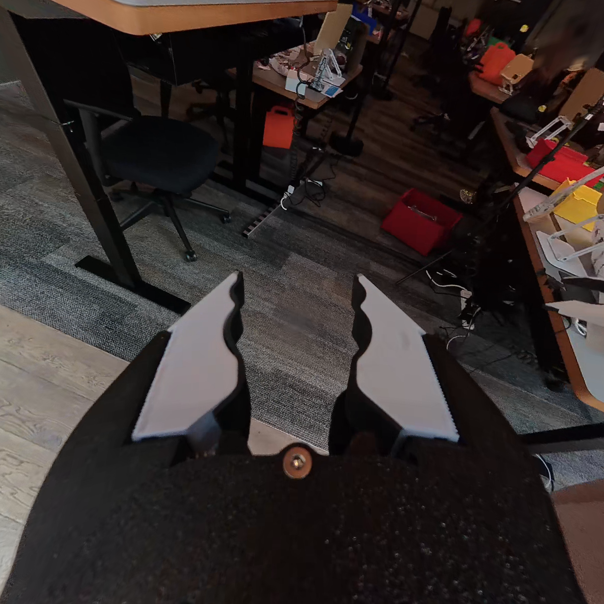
Give me the depth of point (337,161). [meters]
=> 2.48 meters.
Looking at this photo, what's the depth of point (0,121)? [meters]
=> 1.63 meters.
How far do you reckon point (337,161) is from point (38,169)? [meters]
=> 2.22 meters.
In this picture, how far from the camera is point (334,181)? [meters]
=> 2.26 meters.
Estimate depth: point (38,169). [meters]
=> 1.49 meters.
If I'm looking through this camera, how far away is point (430,298)? [meters]
=> 1.71 meters.
Need the closer of point (461,227) and point (51,114) to the camera.
=> Point (51,114).
